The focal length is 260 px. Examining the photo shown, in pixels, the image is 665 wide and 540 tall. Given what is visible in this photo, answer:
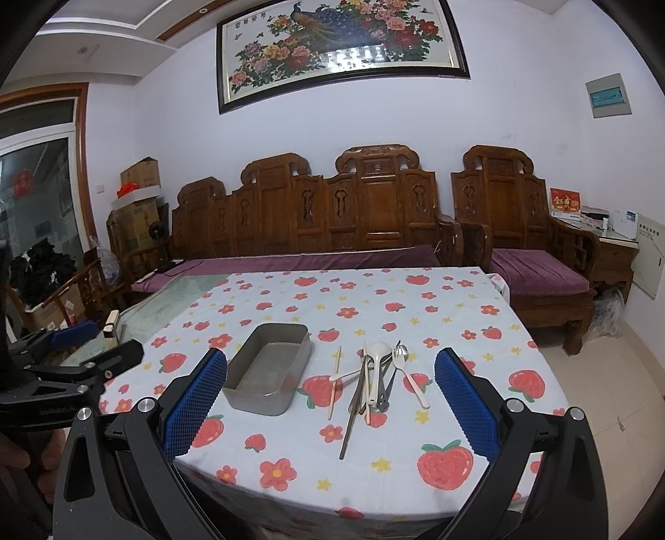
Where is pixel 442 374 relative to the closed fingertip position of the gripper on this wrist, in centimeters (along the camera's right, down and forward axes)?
(5.1, 0.7, -2.3)

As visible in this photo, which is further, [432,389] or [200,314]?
[200,314]

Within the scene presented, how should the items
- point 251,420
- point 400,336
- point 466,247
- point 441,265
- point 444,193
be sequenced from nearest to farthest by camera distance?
point 251,420, point 400,336, point 466,247, point 441,265, point 444,193

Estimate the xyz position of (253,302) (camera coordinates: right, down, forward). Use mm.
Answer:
(-250, 70, 796)

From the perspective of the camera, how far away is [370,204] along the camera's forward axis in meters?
1.506

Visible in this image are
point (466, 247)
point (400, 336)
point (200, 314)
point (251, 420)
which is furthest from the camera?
point (466, 247)

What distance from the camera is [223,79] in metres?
1.415

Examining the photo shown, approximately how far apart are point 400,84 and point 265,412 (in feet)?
5.844

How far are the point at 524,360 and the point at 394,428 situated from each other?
307 mm

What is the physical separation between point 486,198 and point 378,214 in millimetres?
705

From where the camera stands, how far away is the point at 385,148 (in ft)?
4.604

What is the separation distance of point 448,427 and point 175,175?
2471mm

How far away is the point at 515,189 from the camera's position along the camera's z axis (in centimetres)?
122.7

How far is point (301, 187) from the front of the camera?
5.244 feet

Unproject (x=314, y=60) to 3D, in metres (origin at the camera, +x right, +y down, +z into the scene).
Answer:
(-0.110, -1.496, 1.256)

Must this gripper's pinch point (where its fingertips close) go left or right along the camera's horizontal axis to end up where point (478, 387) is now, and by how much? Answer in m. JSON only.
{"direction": "right", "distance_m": 0.055}

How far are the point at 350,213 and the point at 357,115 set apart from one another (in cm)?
65.9

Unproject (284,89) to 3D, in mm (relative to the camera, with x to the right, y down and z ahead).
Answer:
(-325, -1324, 1388)

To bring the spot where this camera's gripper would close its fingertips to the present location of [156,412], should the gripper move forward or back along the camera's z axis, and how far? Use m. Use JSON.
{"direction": "back", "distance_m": 0.065}

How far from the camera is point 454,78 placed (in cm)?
111.5

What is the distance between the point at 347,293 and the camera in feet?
2.544

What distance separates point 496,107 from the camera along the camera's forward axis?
1110 millimetres

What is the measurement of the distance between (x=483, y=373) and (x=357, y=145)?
1487 millimetres

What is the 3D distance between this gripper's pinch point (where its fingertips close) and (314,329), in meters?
0.496

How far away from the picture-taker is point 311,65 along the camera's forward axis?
4.191 feet

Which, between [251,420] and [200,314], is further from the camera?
[200,314]

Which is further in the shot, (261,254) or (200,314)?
(261,254)
